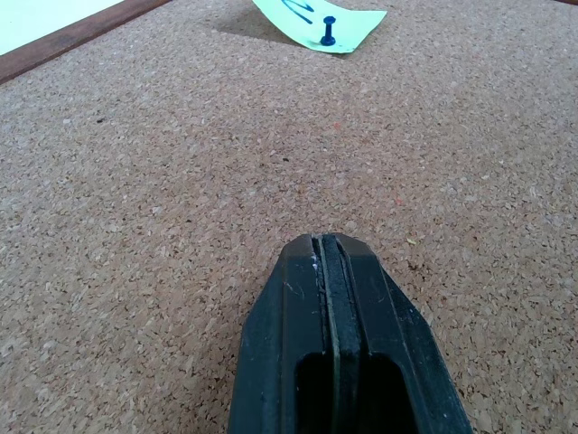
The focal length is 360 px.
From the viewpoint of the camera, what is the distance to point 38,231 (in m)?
0.111

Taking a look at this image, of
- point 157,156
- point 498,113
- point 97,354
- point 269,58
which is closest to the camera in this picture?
point 97,354

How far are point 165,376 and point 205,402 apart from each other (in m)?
0.012

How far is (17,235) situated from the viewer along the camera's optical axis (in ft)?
0.361

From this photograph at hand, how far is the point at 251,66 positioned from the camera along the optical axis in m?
0.173

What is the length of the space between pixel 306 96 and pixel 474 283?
103 mm

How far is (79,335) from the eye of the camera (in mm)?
91

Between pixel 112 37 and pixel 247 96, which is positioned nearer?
pixel 247 96

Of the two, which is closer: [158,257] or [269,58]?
[158,257]

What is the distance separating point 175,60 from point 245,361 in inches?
6.35

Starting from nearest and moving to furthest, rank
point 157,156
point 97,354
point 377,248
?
point 97,354 < point 377,248 < point 157,156

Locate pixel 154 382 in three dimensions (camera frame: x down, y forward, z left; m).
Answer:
(0.039, 0.085, 0.032)

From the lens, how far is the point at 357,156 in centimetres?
13.4

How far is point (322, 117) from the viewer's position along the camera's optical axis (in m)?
0.149

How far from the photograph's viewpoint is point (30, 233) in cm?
11.1

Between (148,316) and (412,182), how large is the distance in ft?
0.315

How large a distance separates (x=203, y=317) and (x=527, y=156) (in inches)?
5.22

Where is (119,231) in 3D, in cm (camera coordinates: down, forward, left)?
(0.4, 11.1, 5.3)

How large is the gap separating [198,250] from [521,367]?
0.092 metres

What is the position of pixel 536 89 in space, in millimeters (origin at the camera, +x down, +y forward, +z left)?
(-61, 166, -117)

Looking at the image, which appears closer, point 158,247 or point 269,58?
point 158,247

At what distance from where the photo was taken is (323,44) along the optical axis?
18.5 centimetres

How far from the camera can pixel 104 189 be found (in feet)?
0.401
